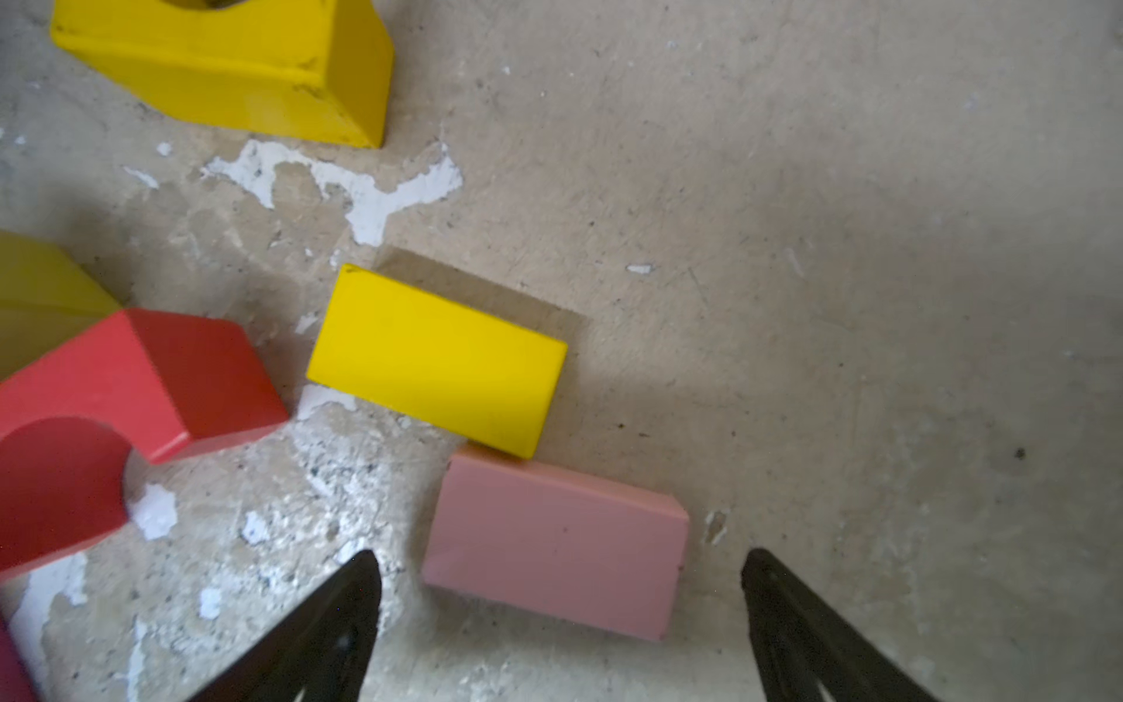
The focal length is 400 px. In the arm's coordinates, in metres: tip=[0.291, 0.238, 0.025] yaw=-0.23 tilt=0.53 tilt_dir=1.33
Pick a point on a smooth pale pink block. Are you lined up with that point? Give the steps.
Smooth pale pink block: at (547, 539)
Where the gripper would land: (556, 575)
Gap right in the image ≈ -0.002 m
Gap up in the image ≈ 0.008 m
Image right, in the arm's axes = (cos(yaw), sin(yaw)) = (cos(-0.23), sin(-0.23)) = (0.974, -0.228)
Image up, in the arm's axes = (-sin(yaw), cos(yaw)) = (0.228, 0.974)
Move = gap right × image right + gap up × image up = -0.002 × (0.974, -0.228) + 0.008 × (0.228, 0.974) = (0.000, 0.008) m
New position = tip + move = (0.291, 0.238) + (0.000, 0.008) = (0.291, 0.246) m
Length of the move = √(0.000² + 0.008²) = 0.008 m
Lined up (within 0.02 m)? 0.008 < 0.02, so yes
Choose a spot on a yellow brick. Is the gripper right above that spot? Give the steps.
Yellow brick: at (427, 357)
Where the gripper would land: (556, 575)
Gap right in the image ≈ -0.031 m
Gap up in the image ≈ 0.048 m
Image right, in the arm's axes = (cos(yaw), sin(yaw)) = (cos(-0.23), sin(-0.23)) = (0.974, -0.228)
Image up, in the arm's axes = (-sin(yaw), cos(yaw)) = (0.228, 0.974)
Move = gap right × image right + gap up × image up = -0.031 × (0.974, -0.228) + 0.048 × (0.228, 0.974) = (-0.019, 0.054) m
New position = tip + move = (0.291, 0.238) + (-0.019, 0.054) = (0.272, 0.292) m
Length of the move = √((-0.019)² + 0.054²) = 0.057 m
Lined up (within 0.02 m)? 0.057 ≥ 0.02, so no
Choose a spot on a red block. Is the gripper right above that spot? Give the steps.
Red block: at (158, 384)
Where the gripper would land: (556, 575)
Gap right in the image ≈ -0.080 m
Gap up in the image ≈ 0.043 m
Image right, in the arm's axes = (cos(yaw), sin(yaw)) = (cos(-0.23), sin(-0.23)) = (0.974, -0.228)
Image up, in the arm's axes = (-sin(yaw), cos(yaw)) = (0.228, 0.974)
Move = gap right × image right + gap up × image up = -0.080 × (0.974, -0.228) + 0.043 × (0.228, 0.974) = (-0.068, 0.060) m
New position = tip + move = (0.291, 0.238) + (-0.068, 0.060) = (0.223, 0.298) m
Length of the move = √((-0.068)² + 0.060²) = 0.091 m
Lined up (within 0.02 m)? 0.091 ≥ 0.02, so no
